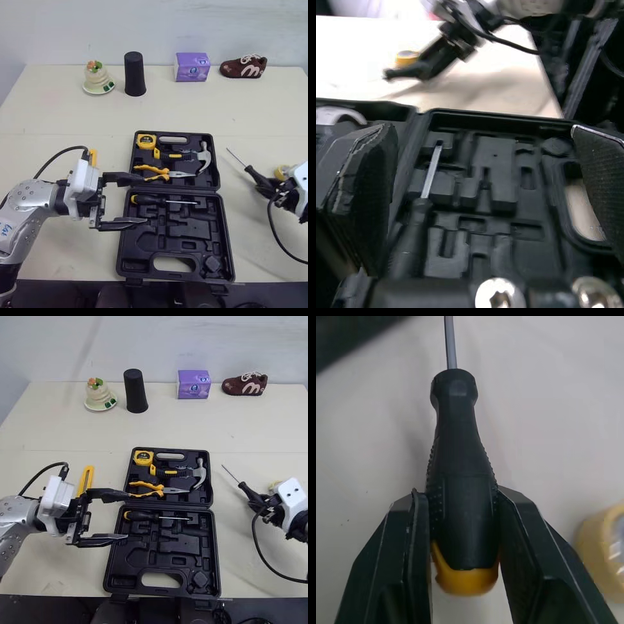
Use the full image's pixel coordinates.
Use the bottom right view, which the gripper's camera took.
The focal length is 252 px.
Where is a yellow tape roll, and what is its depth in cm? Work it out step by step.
Location: (613, 554)
Edge pixels: (609, 508), (609, 599)
Span in pixels = 599 - 508 = 91 px
Physical span: about 4.1 cm
Distance from the camera = focal length * physical span / span in pixels = 252 * 4.1 / 91 = 11.4 cm
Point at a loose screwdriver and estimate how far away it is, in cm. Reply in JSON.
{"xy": [459, 443], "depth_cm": 8.7}
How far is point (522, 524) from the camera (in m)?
0.07
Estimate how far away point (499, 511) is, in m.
0.08
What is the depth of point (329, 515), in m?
0.10
